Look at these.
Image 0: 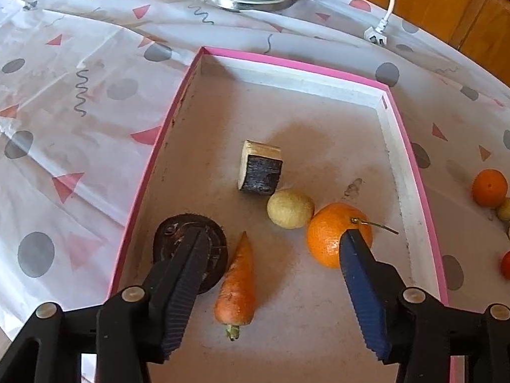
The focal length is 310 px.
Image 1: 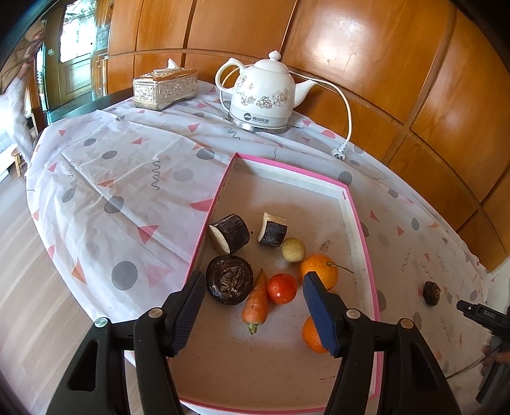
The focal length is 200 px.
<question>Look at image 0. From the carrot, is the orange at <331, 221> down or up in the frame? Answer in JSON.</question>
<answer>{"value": "up"}</answer>
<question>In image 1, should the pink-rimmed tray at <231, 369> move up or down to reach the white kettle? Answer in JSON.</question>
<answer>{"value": "up"}</answer>
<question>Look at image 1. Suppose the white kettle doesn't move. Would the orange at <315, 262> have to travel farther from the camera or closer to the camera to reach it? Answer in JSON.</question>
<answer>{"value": "farther"}</answer>
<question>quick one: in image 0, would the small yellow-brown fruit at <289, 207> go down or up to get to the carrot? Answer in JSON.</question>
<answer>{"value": "down"}</answer>
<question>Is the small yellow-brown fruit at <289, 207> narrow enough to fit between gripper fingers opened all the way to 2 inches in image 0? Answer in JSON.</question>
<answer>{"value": true}</answer>
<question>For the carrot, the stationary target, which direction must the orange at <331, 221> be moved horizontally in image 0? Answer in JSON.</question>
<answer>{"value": "left"}</answer>
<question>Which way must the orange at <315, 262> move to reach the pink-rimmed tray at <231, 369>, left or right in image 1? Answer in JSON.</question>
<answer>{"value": "left"}</answer>
